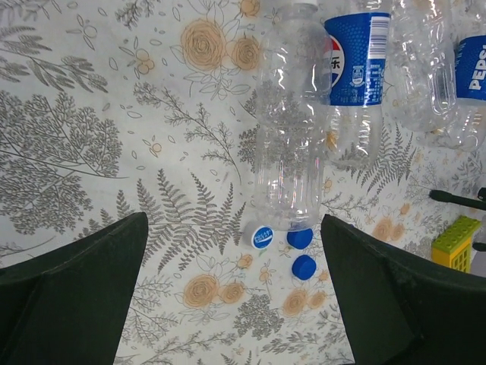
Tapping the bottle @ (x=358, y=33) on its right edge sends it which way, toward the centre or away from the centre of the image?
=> toward the centre
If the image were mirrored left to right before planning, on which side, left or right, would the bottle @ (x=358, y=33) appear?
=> left
